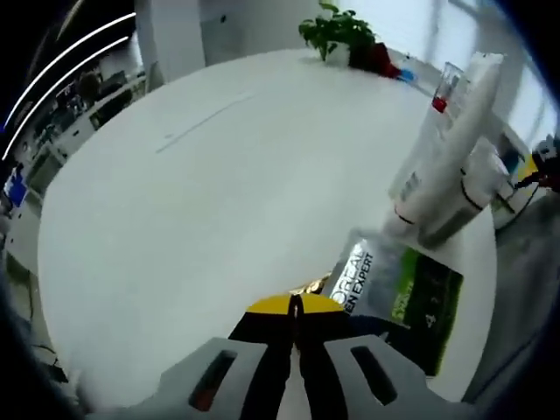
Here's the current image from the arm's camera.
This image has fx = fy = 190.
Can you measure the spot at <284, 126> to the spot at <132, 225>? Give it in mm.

267

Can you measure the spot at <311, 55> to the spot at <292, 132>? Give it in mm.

1022

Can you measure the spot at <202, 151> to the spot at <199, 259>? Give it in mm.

166

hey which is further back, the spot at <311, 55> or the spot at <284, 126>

spot at <311, 55>

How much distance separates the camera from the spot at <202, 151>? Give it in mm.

247

